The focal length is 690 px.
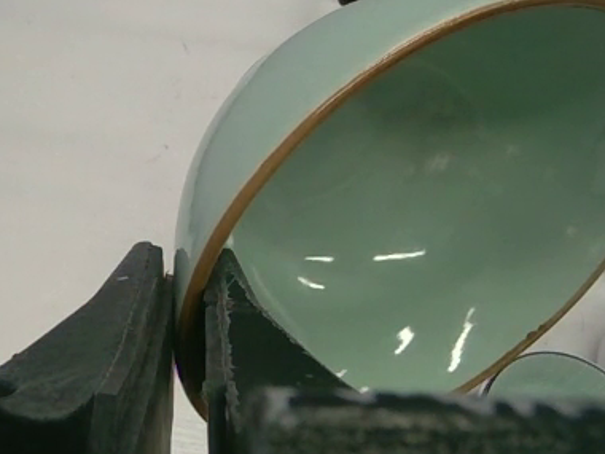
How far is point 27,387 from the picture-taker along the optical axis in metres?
0.07

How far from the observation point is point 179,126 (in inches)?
23.16

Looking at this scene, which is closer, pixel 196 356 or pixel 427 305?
pixel 196 356

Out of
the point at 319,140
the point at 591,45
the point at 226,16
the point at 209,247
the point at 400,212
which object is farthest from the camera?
the point at 226,16

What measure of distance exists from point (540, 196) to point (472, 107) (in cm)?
3.1

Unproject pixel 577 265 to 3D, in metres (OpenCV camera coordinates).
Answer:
(0.069, 0.009, 0.187)

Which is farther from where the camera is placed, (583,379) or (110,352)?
(583,379)

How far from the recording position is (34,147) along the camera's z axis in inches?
21.63

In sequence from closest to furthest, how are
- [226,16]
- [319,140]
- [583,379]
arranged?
[319,140]
[583,379]
[226,16]

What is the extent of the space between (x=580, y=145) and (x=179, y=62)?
0.50m

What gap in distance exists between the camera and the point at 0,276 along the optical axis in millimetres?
493

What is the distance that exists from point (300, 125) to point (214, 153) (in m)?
0.03

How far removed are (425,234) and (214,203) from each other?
9.4 cm

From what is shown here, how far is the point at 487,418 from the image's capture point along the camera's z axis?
3.4cm

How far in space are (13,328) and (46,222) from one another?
0.292 ft

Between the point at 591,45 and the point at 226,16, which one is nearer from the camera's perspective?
the point at 591,45

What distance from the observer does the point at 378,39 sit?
10.8 cm

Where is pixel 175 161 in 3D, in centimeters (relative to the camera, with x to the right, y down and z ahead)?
(-10.7, -5.5, 57.0)

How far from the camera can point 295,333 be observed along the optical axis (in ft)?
0.59

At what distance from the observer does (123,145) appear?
1.862 ft

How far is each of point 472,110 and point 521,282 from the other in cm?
4.9

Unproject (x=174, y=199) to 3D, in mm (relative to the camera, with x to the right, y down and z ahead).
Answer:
(-105, -22, 552)

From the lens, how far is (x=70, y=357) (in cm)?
8.3
